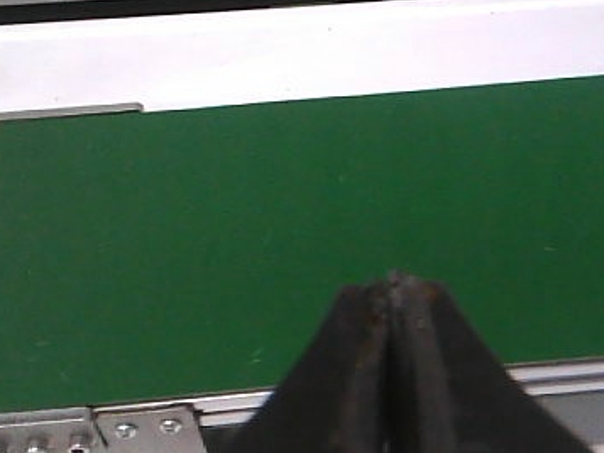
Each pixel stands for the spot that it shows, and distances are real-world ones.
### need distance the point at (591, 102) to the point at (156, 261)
20.9 centimetres

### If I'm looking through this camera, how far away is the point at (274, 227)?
35.0 centimetres

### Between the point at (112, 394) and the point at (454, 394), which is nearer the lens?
the point at (454, 394)

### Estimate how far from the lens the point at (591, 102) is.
37.7 centimetres

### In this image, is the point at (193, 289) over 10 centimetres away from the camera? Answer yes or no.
yes

